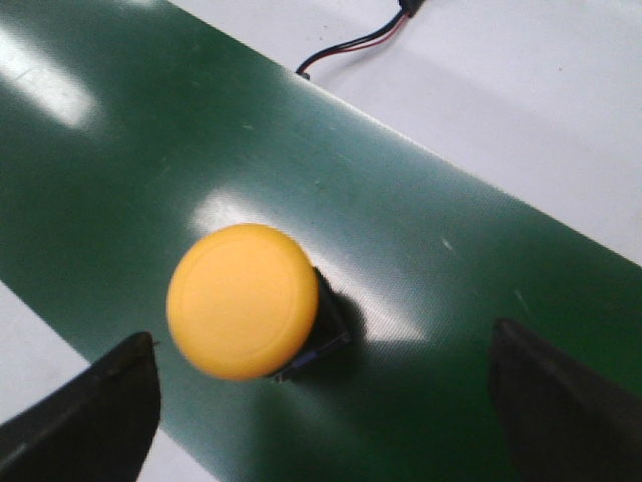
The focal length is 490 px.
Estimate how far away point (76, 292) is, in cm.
20.8
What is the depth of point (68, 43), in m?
0.243
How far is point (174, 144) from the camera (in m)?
0.219
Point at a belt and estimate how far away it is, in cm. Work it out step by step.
Location: (421, 292)
Edge pixels: (181, 446), (365, 118)
Apparent size = sqrt((365 - 181)^2 + (446 - 118)^2) = 376 px
Real size ≈ 14.8 cm
Distance = focal length * real size / apparent size = 490 * 14.8 / 376 = 19.3 cm
